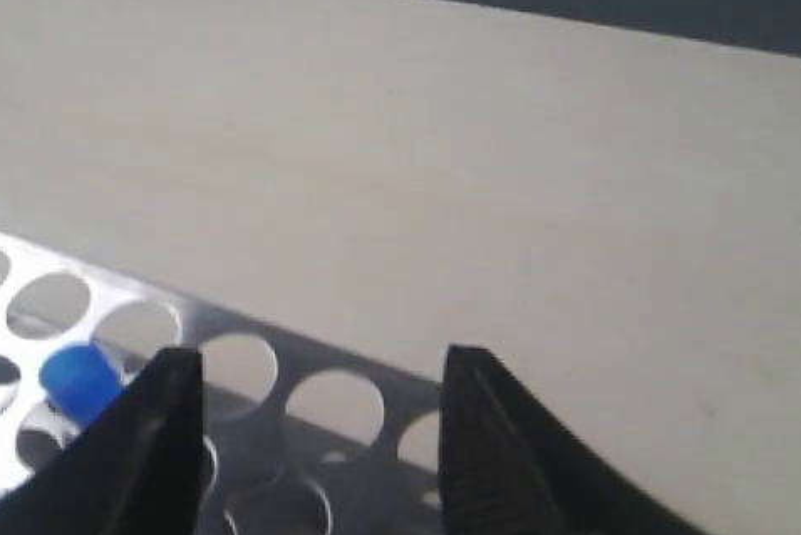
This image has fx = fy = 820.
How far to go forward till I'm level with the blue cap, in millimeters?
Still 21 millimetres.
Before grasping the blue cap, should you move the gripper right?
No
